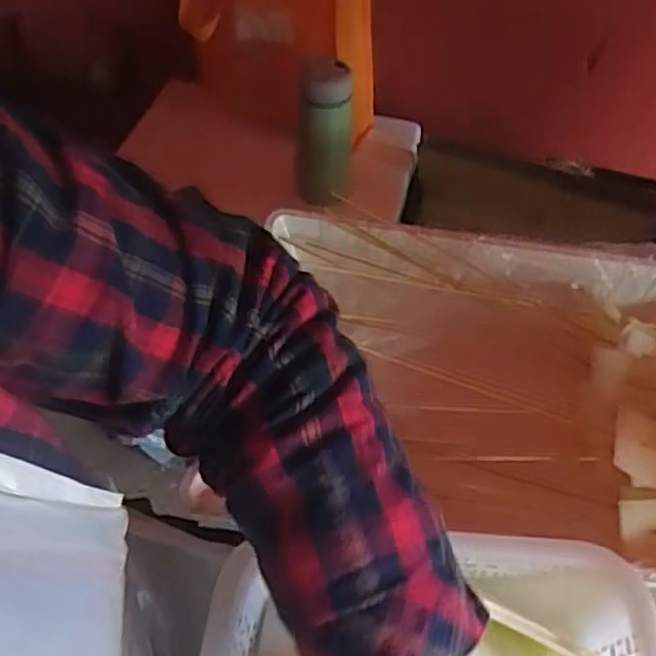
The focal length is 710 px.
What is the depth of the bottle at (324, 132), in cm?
84.2
